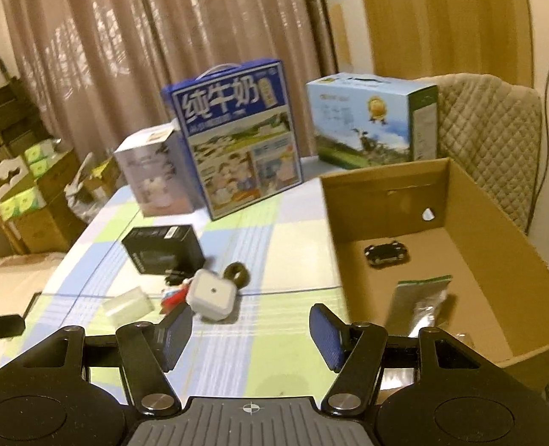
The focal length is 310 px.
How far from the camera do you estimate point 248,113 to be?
1.893ft

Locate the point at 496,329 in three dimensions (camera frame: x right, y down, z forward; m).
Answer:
(0.285, 0.129, 0.316)

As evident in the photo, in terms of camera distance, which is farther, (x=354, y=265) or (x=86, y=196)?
(x=86, y=196)

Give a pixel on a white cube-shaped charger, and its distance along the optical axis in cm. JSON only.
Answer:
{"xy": [212, 295], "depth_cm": 42.3}

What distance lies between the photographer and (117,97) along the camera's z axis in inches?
60.64

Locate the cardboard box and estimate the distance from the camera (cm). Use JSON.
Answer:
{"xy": [341, 212], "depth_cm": 48.2}

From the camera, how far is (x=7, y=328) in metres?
0.175

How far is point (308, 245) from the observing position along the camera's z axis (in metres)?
0.532

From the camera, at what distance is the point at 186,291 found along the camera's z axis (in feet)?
1.461

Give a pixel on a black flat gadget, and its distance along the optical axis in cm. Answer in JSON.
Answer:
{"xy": [386, 253], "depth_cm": 45.6}

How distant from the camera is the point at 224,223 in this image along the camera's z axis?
2.086ft

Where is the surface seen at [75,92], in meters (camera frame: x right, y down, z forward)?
(-1.160, -0.791, 1.513)

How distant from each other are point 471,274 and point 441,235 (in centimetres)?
9.5

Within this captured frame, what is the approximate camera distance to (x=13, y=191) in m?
1.111

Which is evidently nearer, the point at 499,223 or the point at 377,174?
the point at 499,223

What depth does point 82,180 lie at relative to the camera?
3.937 feet

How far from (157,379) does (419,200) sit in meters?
0.481

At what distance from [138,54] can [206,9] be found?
432 millimetres

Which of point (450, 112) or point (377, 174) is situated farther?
point (450, 112)

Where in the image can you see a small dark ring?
[237,274]

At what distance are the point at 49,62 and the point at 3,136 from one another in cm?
53.1
